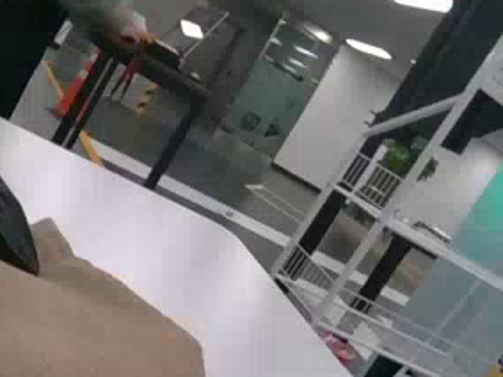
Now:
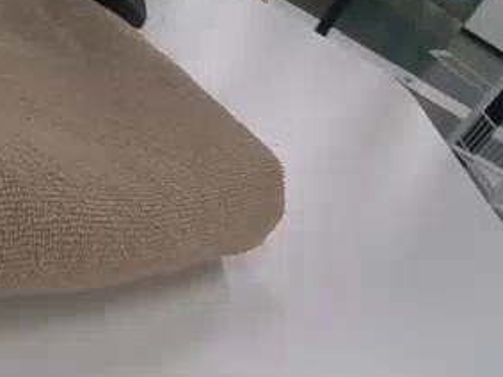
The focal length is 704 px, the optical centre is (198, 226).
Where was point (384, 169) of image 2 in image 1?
[227, 307]
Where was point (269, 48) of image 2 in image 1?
[124, 215]
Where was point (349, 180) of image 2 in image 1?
[202, 319]
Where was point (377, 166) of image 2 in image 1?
[221, 305]
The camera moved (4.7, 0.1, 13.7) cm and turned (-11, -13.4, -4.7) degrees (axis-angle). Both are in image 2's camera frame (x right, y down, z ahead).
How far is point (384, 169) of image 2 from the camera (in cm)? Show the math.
Same point in image 1: (227, 307)
Lens distortion: small
With the camera's turn undone = (227, 307) rotated by (11, 13.4, 4.7) degrees = (395, 181)
Disparity in y = 181 - 169 = 12 px
Pixels from centre = 181 - 226 = -45 px
Depth = (focal length · move down - pixels from centre · move ahead) / disparity = (704 · 0.1 - (-45) · 13.7) / 12 = (70.4 - (-616.5)) / 12 = 686.9 / 12 = 57.2 cm
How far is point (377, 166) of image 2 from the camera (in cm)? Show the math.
Same point in image 1: (221, 305)
Lens distortion: small
With the camera's turn undone = (221, 305) rotated by (11, 13.4, 4.7) degrees = (389, 178)
Disparity in x = 389 - 377 = 12 px
Pixels from centre = 389 - 198 = 191 px
Depth = (focal length · move right - pixels from centre · move ahead) / disparity = (704 · 4.7 - 191 · 13.7) / 12 = (3308.8 - 2616.7) / 12 = 692.1 / 12 = 57.7 cm
